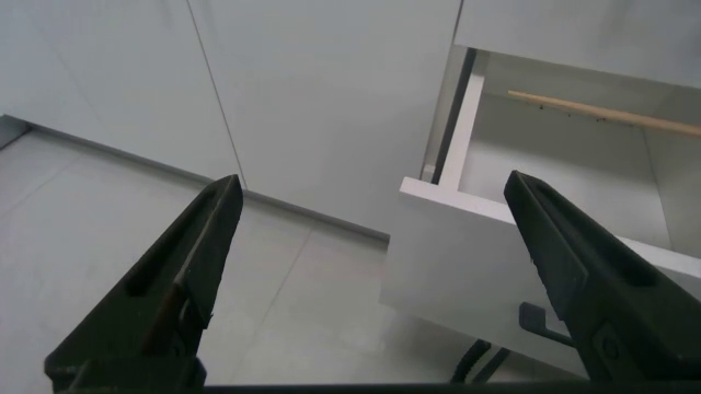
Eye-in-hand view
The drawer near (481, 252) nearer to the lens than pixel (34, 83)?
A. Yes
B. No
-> A
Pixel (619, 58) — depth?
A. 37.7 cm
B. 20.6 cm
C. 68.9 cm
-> A
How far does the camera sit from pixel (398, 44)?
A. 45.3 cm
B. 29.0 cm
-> A
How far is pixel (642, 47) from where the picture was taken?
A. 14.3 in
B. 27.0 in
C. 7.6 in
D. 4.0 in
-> A
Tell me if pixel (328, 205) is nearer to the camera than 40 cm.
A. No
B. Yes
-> A
